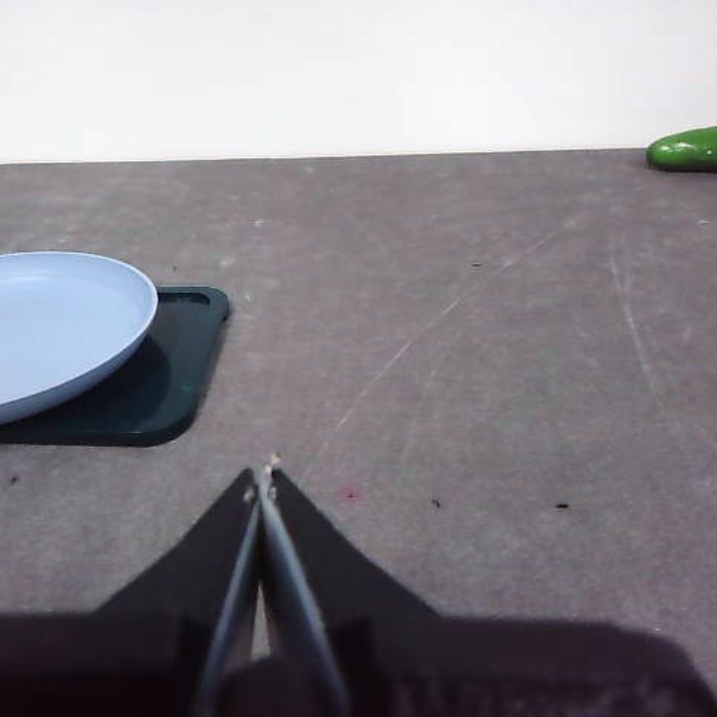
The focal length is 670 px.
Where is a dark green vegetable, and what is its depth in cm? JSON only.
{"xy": [695, 150], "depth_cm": 63.1}
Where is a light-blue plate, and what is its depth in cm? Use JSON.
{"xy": [35, 324], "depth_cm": 43.6}
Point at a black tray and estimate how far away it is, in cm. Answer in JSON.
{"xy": [148, 402], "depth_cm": 36.2}
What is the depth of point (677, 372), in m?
0.370
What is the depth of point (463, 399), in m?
0.361
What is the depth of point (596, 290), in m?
0.455
